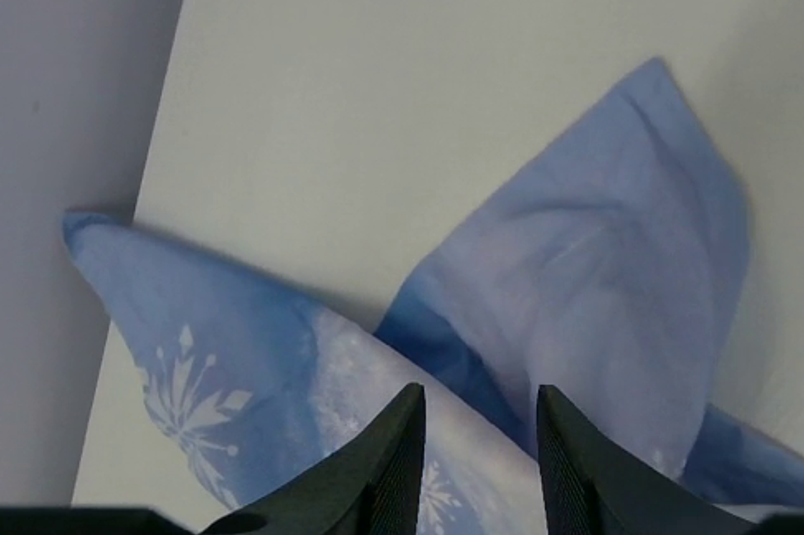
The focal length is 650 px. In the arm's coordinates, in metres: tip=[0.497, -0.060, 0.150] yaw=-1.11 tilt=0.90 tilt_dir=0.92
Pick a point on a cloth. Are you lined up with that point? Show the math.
Cloth: at (588, 281)
Where the gripper would land if it went straight down: (614, 348)
Offset right in the picture ≈ -0.015 m
Offset up in the picture ≈ 0.024 m
Picture right, in the arm's axes = (cos(yaw), sin(yaw)) = (cos(-1.11), sin(-1.11)) = (0.445, -0.896)
Picture up, in the arm's axes = (-sin(yaw), cos(yaw)) = (0.896, 0.445)
Move = offset right × picture right + offset up × picture up = -0.015 × (0.445, -0.896) + 0.024 × (0.896, 0.445) = (0.015, 0.024) m
New position = tip + move = (0.497, -0.060) + (0.015, 0.024) = (0.512, -0.036) m
Distance to move = √(0.015² + 0.024²) = 0.028 m
Lined up (within 0.02 m)? 0.028 ≥ 0.02, so no
